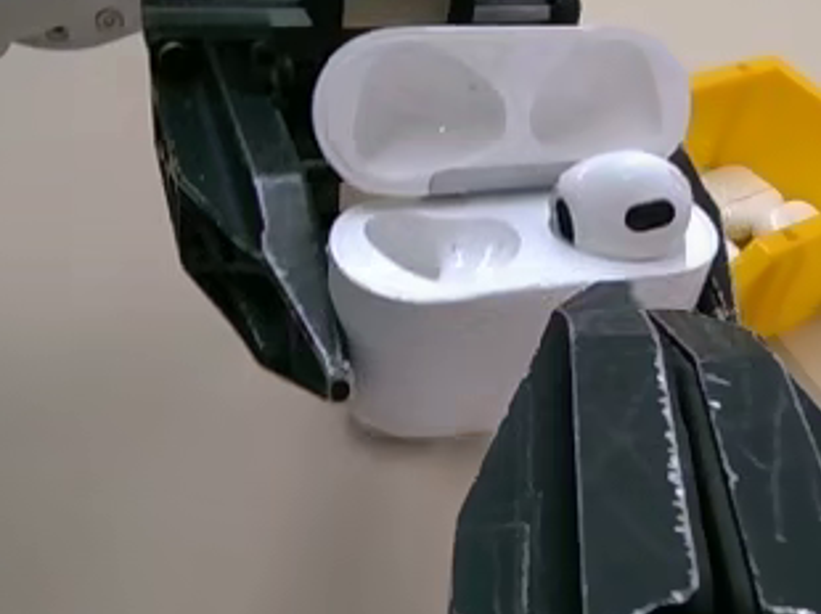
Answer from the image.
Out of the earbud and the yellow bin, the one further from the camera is the yellow bin.
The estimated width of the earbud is 0.7 inches.
